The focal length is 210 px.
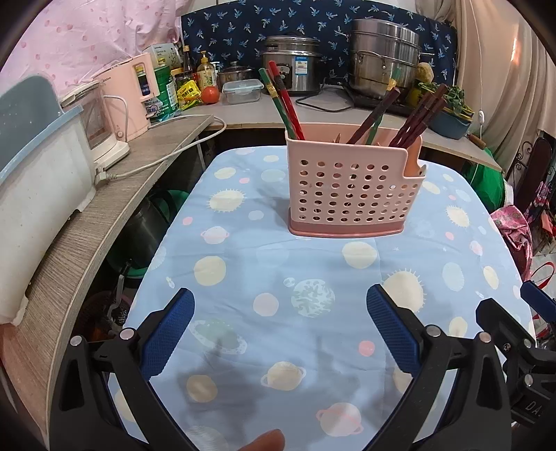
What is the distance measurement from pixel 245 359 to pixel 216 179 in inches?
13.53

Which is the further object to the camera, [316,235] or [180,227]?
[180,227]

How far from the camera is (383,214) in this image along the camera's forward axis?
10.82 inches

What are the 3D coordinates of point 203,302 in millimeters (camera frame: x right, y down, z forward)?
(-94, 97, 242)

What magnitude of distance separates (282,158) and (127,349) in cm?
46.6

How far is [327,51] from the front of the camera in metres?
0.781

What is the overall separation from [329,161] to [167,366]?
0.980ft

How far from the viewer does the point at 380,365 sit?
0.582 ft

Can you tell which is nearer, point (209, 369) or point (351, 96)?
point (209, 369)

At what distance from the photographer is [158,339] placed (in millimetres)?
68

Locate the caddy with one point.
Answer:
(351, 189)

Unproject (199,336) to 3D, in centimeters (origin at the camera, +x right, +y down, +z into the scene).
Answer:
(-9.2, 13.0, 21.1)

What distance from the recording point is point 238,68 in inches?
31.45

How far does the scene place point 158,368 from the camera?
2.45 inches

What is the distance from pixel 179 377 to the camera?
174 millimetres

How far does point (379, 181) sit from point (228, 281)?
22.6 centimetres

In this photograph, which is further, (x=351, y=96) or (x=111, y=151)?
(x=351, y=96)

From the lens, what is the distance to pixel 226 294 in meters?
0.250
